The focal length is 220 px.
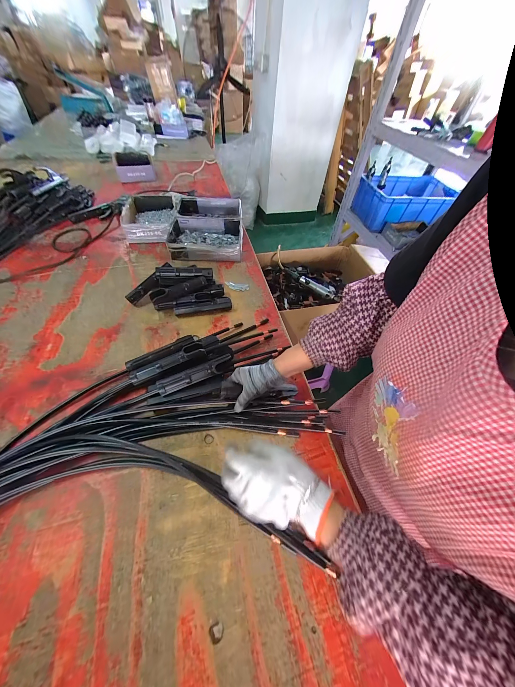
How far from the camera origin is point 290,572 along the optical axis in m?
0.329

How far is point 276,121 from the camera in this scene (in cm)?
180.3

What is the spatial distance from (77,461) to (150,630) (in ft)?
0.857

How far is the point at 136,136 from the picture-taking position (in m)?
1.696

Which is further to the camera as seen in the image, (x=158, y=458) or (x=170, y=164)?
(x=170, y=164)

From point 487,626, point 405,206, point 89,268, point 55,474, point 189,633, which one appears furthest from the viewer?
point 405,206

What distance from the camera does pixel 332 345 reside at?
372 millimetres

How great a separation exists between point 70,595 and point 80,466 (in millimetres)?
164

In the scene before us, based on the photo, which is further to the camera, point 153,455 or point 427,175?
point 427,175

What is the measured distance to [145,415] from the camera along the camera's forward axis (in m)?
0.444

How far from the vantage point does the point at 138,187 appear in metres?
1.222

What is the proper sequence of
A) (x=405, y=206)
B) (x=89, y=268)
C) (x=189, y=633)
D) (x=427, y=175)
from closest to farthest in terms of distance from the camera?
(x=189, y=633)
(x=89, y=268)
(x=405, y=206)
(x=427, y=175)

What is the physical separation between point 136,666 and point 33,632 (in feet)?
0.464

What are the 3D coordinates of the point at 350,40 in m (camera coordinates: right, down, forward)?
(0.655, -2.120, 1.573)

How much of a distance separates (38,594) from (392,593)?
1.466ft

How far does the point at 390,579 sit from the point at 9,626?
46.9 centimetres

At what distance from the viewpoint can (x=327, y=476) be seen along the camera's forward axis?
409 millimetres

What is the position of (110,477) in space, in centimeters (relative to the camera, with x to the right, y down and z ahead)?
(-25.5, 23.2, 39.0)

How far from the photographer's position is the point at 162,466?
1.275 feet

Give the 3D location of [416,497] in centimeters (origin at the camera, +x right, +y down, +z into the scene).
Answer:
(15.0, 14.6, 21.2)

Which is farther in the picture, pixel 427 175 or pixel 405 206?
pixel 427 175

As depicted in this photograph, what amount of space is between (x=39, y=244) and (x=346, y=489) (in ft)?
3.979

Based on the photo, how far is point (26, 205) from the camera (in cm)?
90.0
